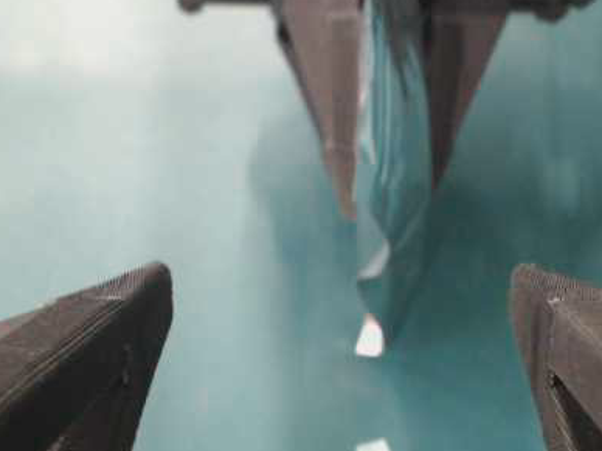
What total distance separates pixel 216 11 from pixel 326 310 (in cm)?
15.1

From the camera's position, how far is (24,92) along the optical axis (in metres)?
0.443

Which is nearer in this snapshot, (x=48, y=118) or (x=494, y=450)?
(x=494, y=450)

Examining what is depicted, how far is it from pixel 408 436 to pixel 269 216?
0.348 ft

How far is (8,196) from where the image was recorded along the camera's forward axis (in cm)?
42.2

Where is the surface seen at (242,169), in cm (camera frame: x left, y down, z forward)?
(2.4, -2.3, 42.4)

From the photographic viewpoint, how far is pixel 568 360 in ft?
0.394

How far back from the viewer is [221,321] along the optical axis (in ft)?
1.298

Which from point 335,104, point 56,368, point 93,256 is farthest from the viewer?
point 93,256

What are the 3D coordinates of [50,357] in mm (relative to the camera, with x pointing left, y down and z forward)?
(27, 15, 112)

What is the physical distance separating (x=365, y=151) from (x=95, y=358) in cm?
11.9

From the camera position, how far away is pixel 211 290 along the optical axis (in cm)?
40.1

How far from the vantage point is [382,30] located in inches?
9.54

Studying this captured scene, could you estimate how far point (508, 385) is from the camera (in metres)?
0.382

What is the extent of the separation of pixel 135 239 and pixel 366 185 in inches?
7.59

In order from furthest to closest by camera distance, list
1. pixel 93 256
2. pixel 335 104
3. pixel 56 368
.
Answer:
1. pixel 93 256
2. pixel 335 104
3. pixel 56 368

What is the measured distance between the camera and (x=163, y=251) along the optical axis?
1.342 feet

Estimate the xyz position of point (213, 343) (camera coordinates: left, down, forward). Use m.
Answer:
(0.034, 0.046, 0.392)

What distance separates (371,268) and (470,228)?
0.130 meters

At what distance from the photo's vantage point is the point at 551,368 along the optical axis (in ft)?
0.425

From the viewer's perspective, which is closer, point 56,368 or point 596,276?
point 56,368

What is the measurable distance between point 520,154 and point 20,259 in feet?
0.688

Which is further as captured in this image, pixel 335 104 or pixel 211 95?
pixel 211 95
